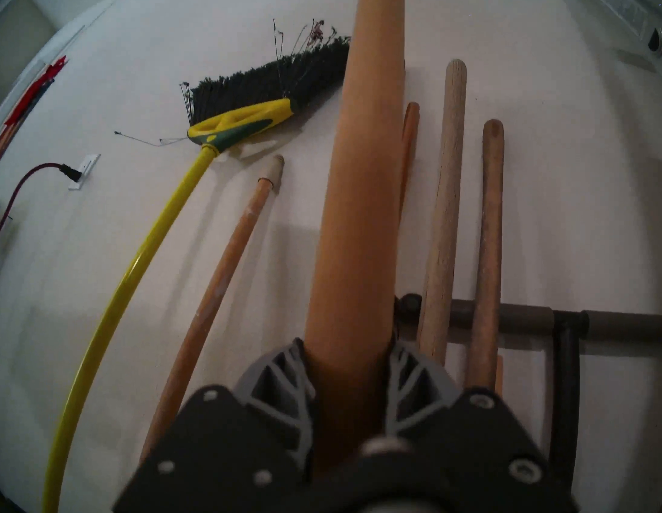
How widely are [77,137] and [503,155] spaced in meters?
1.16

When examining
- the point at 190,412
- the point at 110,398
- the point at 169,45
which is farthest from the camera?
the point at 169,45

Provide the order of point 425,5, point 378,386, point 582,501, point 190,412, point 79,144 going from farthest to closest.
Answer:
point 79,144, point 425,5, point 582,501, point 378,386, point 190,412

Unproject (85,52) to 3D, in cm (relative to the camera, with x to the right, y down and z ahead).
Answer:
(-133.9, -110.0, 126.0)

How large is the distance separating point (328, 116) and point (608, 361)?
57.6 centimetres

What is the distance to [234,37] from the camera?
774 millimetres

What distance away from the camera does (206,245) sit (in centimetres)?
49.5

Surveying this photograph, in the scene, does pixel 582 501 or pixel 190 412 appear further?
pixel 582 501

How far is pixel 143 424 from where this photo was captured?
1.309 ft

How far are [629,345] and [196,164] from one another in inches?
26.24

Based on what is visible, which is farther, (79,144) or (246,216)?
(79,144)

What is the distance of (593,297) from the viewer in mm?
316

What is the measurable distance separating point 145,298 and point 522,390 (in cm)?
57.3

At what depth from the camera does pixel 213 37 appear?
2.657ft

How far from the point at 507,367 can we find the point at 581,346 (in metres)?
0.10

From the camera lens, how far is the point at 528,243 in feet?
1.19

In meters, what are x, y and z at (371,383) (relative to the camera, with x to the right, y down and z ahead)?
(0.014, 0.044, 0.098)

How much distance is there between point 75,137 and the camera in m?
0.82

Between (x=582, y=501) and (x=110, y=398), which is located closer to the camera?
(x=582, y=501)

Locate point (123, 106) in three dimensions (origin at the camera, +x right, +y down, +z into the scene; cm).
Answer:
(-62.2, -44.5, 78.9)

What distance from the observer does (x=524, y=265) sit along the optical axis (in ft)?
1.16

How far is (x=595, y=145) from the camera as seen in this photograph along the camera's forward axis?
1.271 feet

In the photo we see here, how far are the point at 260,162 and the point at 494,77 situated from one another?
46.3 centimetres
